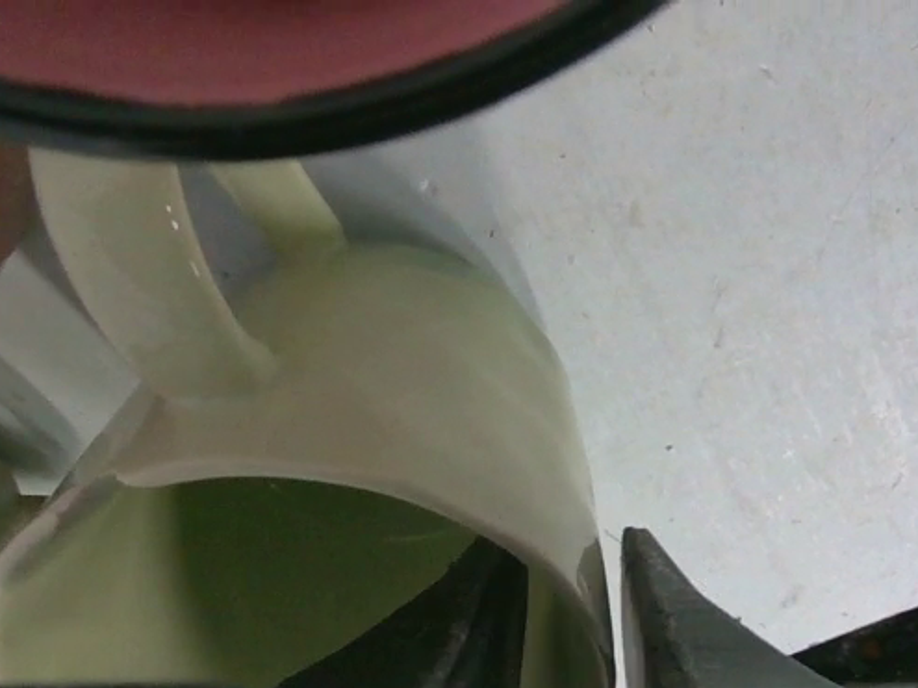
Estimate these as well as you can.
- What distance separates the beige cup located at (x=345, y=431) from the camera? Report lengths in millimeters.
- 97 mm.
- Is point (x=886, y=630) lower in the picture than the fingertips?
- Yes.
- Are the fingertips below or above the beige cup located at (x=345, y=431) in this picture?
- Below.
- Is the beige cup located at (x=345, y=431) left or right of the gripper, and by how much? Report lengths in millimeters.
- Left 27 mm.
